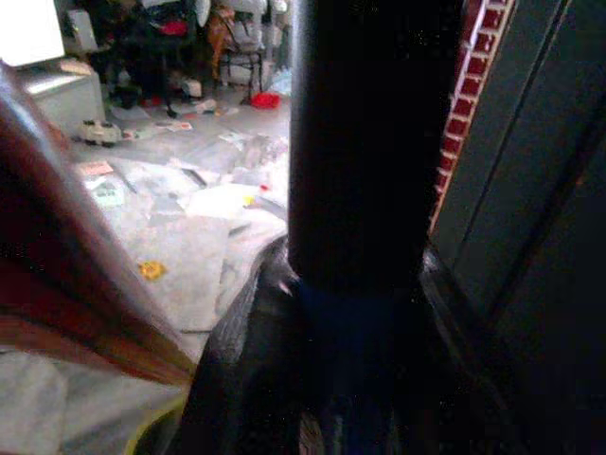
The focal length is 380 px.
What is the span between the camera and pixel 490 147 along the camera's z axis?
0.368 m

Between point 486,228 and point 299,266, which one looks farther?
point 486,228

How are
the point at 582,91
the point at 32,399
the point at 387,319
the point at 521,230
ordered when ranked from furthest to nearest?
the point at 32,399, the point at 521,230, the point at 582,91, the point at 387,319

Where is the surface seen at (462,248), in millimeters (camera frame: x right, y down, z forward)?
(179, 29, 430)

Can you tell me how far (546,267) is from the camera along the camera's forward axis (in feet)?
1.319

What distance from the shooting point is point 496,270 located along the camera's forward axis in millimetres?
432

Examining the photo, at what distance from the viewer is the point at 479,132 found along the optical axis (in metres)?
0.371

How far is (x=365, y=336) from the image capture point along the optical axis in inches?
2.54

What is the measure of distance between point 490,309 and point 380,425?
0.446 meters

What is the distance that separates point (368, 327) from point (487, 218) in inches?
15.19

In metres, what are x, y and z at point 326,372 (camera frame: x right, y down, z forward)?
(0.004, 0.026, 0.068)

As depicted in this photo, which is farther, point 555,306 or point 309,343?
point 555,306

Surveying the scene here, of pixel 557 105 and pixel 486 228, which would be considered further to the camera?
pixel 486 228

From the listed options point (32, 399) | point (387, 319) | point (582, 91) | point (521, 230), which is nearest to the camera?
point (387, 319)

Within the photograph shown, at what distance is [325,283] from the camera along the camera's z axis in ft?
0.205

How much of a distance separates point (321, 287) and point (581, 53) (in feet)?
1.178

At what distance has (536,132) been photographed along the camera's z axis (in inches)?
13.64

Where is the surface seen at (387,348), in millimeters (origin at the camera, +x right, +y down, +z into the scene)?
(15, 21, 66)

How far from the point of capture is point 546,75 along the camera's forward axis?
0.321 metres

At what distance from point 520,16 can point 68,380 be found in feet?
3.516

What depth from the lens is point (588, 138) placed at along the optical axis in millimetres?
337

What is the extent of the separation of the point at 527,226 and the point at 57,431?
94.8 cm
